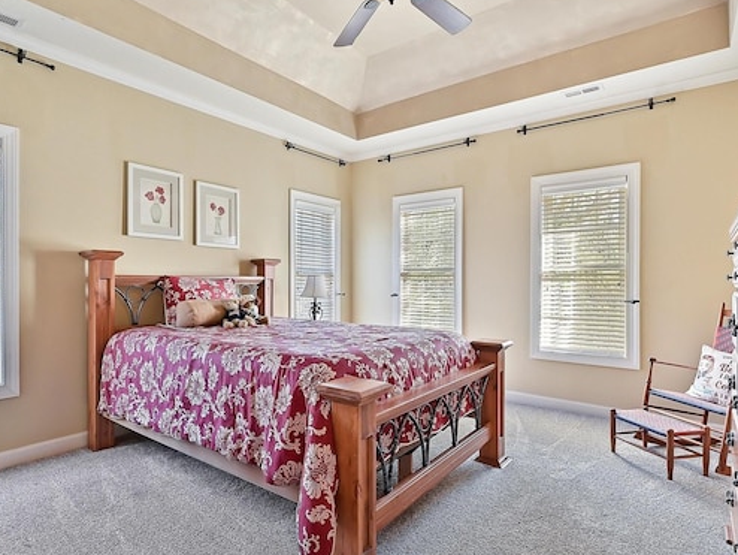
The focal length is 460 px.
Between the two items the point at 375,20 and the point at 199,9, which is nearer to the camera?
the point at 199,9

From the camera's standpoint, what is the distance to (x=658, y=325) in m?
3.96

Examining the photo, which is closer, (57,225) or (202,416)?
(202,416)

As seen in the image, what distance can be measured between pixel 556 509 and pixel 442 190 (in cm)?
344

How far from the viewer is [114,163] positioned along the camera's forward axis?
3434mm

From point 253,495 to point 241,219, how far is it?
2.73 meters

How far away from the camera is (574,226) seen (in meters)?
4.33

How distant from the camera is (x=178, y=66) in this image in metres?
3.46

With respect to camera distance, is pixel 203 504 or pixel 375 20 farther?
pixel 375 20

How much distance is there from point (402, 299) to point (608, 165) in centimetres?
246

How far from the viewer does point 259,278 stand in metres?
4.36

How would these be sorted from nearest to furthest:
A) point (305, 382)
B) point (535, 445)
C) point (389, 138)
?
point (305, 382), point (535, 445), point (389, 138)

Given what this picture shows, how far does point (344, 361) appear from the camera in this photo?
2.03 m

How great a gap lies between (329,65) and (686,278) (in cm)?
373

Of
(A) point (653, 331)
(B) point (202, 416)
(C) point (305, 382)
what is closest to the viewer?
(C) point (305, 382)

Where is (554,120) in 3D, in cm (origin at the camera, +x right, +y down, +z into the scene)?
(174, -148, 446)

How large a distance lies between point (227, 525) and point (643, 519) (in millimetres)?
2059

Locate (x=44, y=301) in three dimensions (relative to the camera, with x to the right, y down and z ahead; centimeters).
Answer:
(-225, 17, 301)

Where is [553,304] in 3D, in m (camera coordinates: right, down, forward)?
(1.73, 0.26, 4.42)

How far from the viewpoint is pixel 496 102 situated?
4.33 m

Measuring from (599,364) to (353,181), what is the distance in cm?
344

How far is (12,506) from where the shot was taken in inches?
89.1

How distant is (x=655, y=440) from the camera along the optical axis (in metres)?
3.38
